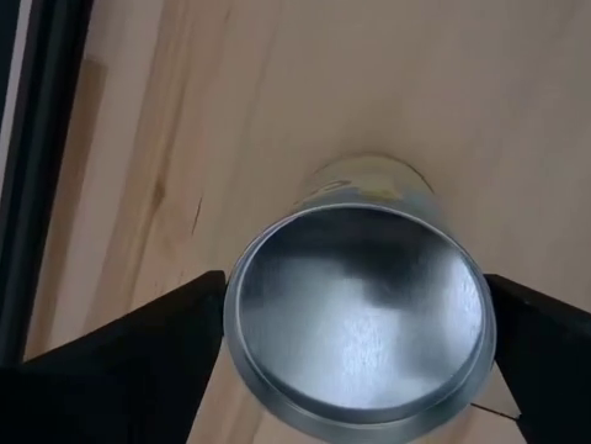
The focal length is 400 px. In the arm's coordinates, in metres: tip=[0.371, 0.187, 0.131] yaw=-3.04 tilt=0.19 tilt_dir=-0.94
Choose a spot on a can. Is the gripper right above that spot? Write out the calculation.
Can: at (357, 317)
Going straight down, the gripper lands at: (361, 295)
Offset right in the image ≈ 0.000 m
Offset up in the image ≈ -0.003 m
Image right, in the arm's axes = (cos(yaw), sin(yaw)) = (cos(-3.04), sin(-3.04)) = (-0.995, -0.101)
Image up, in the arm's axes = (-sin(yaw), cos(yaw)) = (0.101, -0.995)
Move = offset right * image right + offset up * image up = 0.000 * (-0.995, -0.101) + (-0.003) * (0.101, -0.995) = (0.000, 0.003) m
Goal = tip + move = (0.371, 0.187) + (0.000, 0.003) = (0.371, 0.190) m
Length of the move = sqrt(0.000^2 + 0.003^2) = 0.003 m
Lined up (within 0.02 m)? 0.003 < 0.02, so yes
